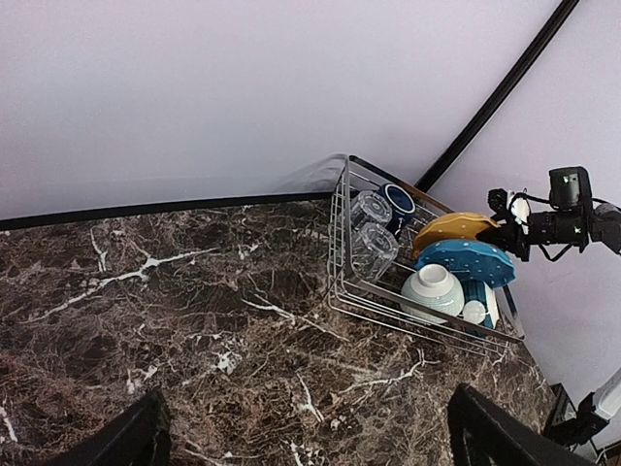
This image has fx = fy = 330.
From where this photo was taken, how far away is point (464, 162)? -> 869 millimeters
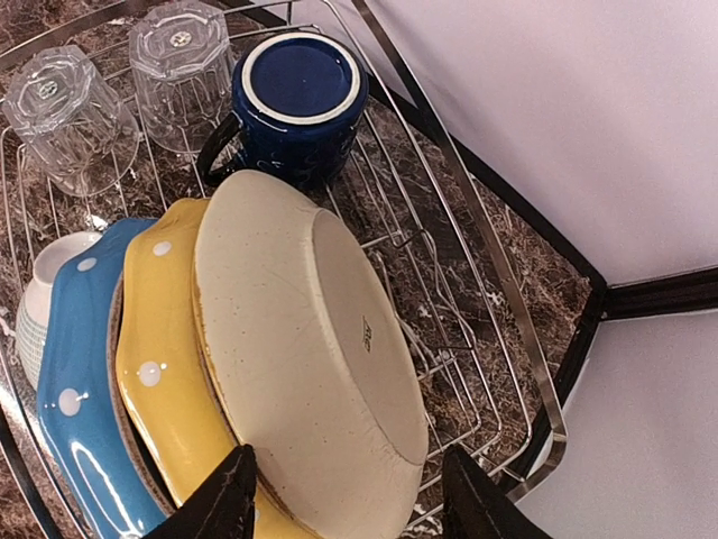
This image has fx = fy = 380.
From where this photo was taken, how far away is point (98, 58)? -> 286 millimeters
